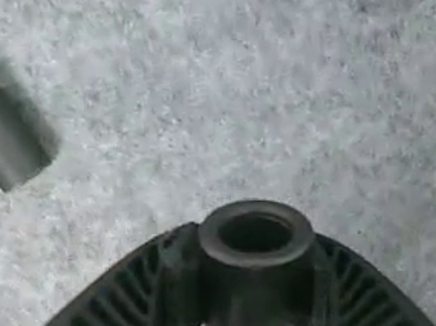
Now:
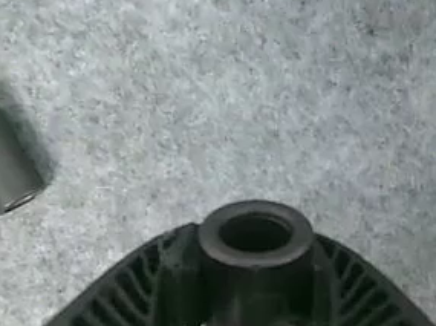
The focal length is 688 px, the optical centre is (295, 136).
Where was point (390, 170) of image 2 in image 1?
[383, 140]
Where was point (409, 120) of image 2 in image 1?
[400, 92]
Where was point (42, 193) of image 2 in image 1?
[48, 168]
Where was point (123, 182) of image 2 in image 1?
[126, 157]
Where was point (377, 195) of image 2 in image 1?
[369, 163]
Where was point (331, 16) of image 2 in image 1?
out of view
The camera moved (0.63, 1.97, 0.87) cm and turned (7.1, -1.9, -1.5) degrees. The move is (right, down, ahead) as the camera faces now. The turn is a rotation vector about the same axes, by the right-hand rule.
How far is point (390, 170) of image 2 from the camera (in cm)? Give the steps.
Match in image 1: (383, 140)
Lens distortion: small
Corrected for the turn = (383, 140) rotated by (-7.1, 1.9, 1.5) degrees = (406, 229)
Shift in y = 229 - 170 = 59 px
Pixels from centre = 229 - 136 = 93 px
Depth = (focal length * move down - pixels from centre * move ahead) / shift = (688 * 1.97 - 93 * 0.87) / 59 = (1355.36 - 80.91) / 59 = 1274.45 / 59 = 21.6 cm
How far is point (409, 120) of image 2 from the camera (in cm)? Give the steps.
Match in image 1: (400, 92)
Lens distortion: small
Corrected for the turn = (400, 92) rotated by (-7.1, 1.9, 1.5) degrees = (424, 180)
Shift in y = 180 - 120 = 60 px
Pixels from centre = 180 - 136 = 44 px
Depth = (focal length * move down - pixels from centre * move ahead) / shift = (688 * 1.97 - 44 * 0.87) / 60 = (1355.36 - 38.28) / 60 = 1317.08 / 60 = 22.0 cm
